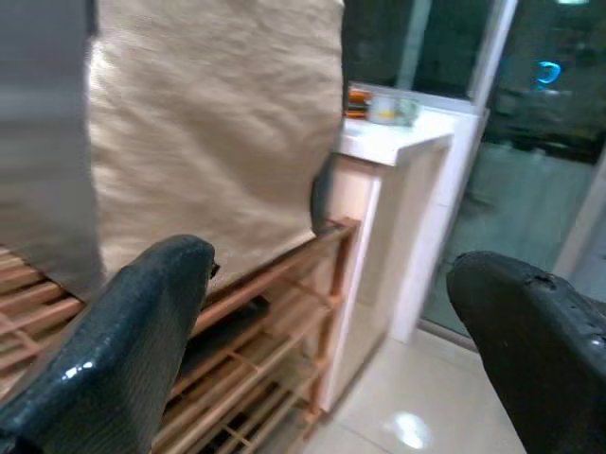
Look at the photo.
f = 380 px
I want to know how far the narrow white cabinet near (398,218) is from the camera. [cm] 93.6 centimetres from the camera.
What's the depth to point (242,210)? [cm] Point (242,210) sits about 44.2 centimetres away.
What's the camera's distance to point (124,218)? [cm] Point (124,218) sits about 32.4 centimetres away.
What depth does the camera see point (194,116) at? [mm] 339 millimetres from the camera.
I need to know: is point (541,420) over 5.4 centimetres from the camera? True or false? True.
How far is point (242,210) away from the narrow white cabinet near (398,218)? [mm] Around 581 millimetres.
